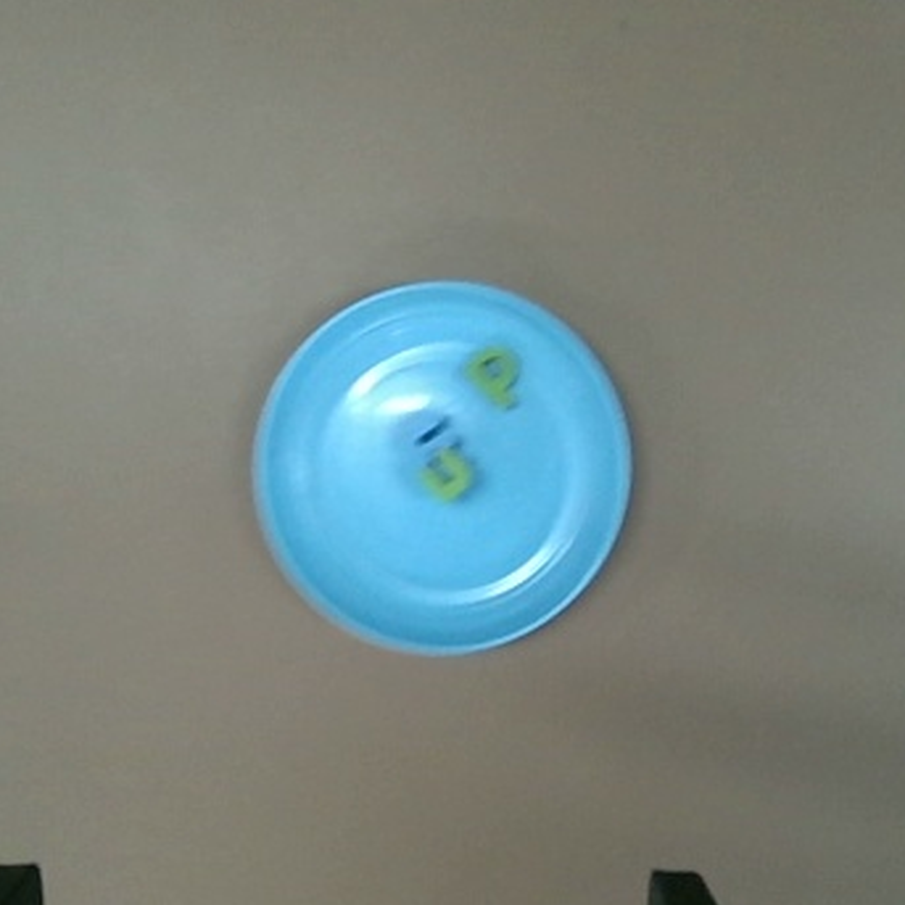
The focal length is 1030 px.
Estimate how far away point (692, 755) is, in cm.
58.5
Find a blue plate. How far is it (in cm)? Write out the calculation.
Position in the image: (444, 436)
Edges: (254, 468), (629, 468)
Apparent span = 629 - 254 = 375 px
True span ~ 20.3 cm
Depth = focal length * true span / apparent span = 1030 * 20.3 / 375 = 55.8 cm
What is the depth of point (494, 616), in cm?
57.0
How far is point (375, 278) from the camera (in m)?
0.57
